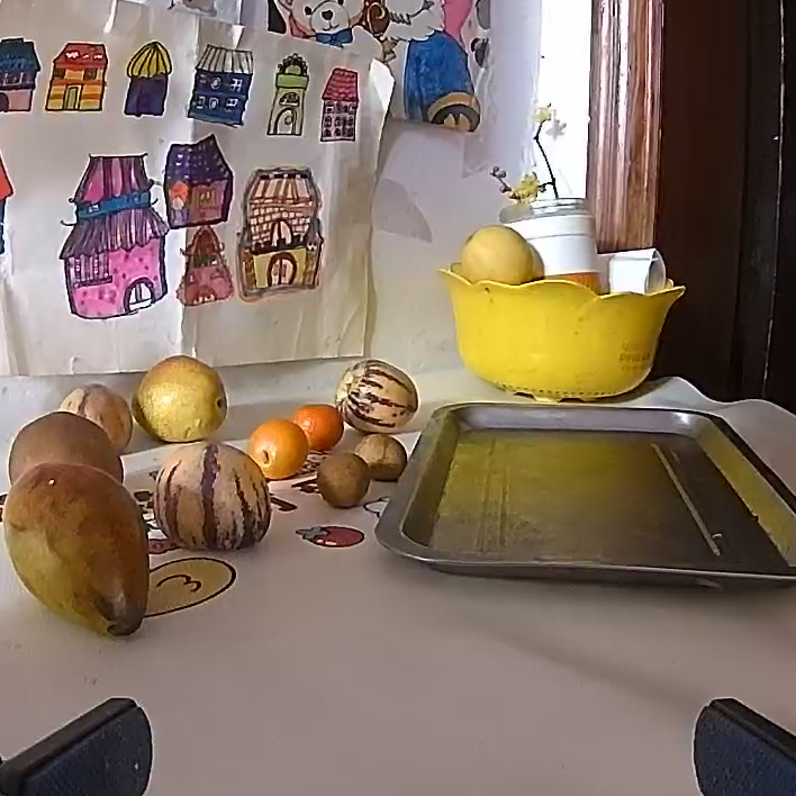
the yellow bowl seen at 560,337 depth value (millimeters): 636
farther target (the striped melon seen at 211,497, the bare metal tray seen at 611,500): bare metal tray
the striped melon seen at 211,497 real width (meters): 0.050
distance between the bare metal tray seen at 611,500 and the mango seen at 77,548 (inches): 11.0
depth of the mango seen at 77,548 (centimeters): 26.6
